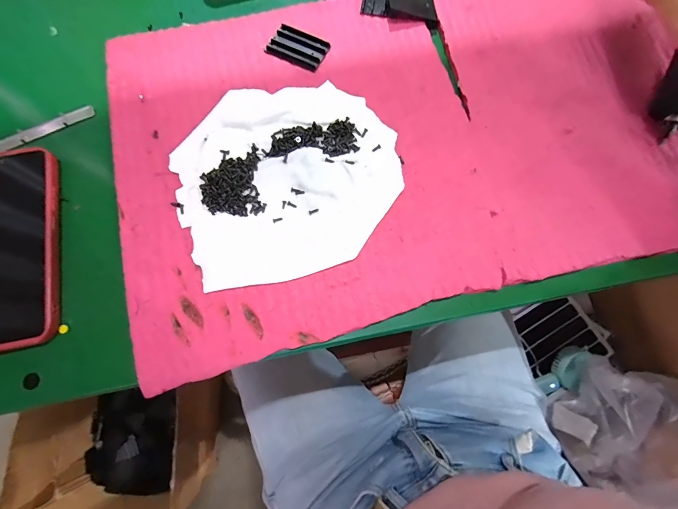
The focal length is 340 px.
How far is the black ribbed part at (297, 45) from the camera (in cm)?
32.5
